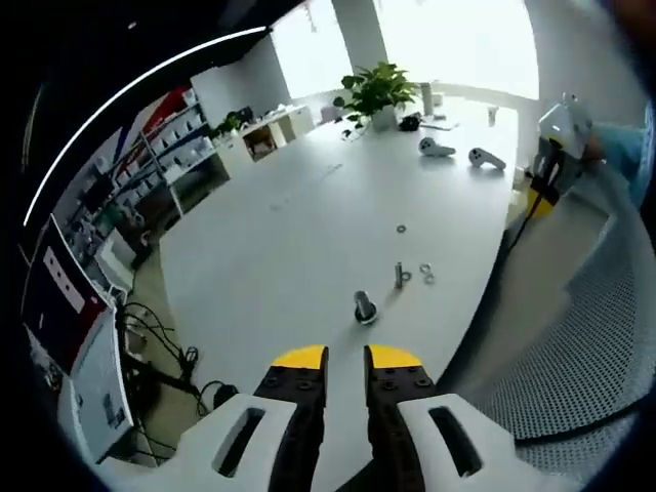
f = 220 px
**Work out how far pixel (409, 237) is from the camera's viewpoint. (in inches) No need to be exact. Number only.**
17

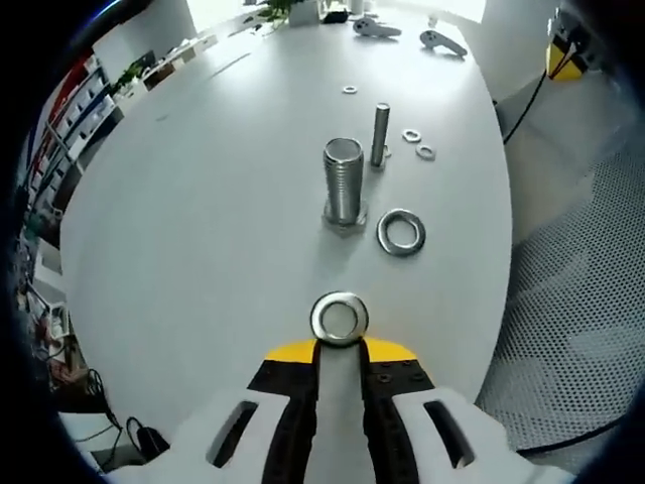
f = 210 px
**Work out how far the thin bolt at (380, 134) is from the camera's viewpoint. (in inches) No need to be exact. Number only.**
5

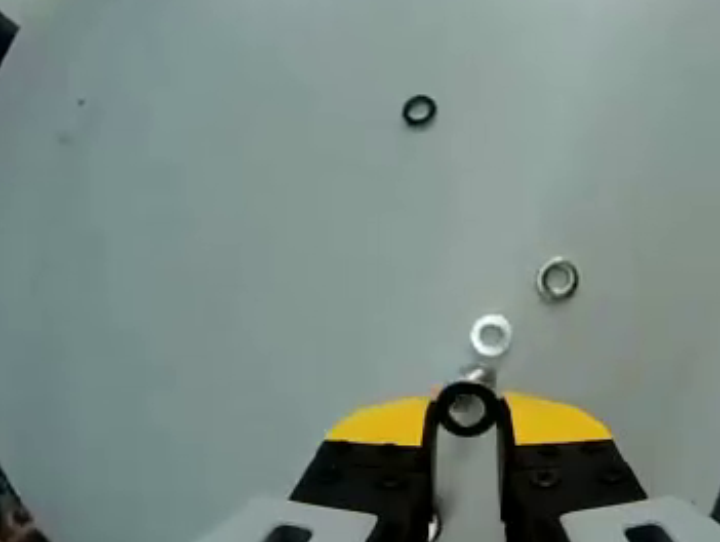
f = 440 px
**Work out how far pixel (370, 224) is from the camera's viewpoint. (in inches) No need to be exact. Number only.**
9

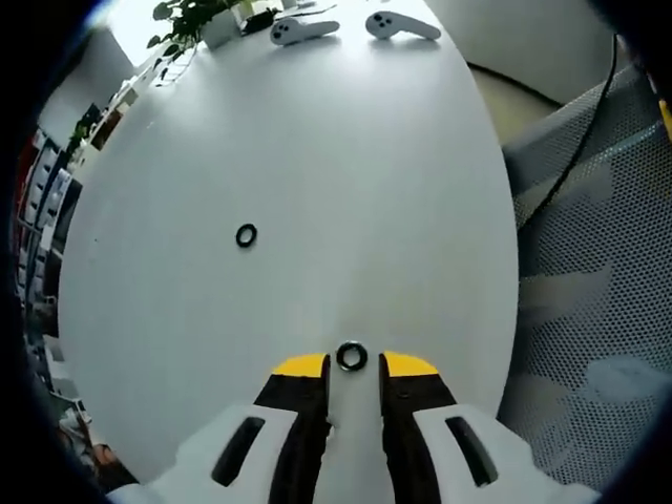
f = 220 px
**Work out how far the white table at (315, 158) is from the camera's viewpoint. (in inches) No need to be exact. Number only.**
7

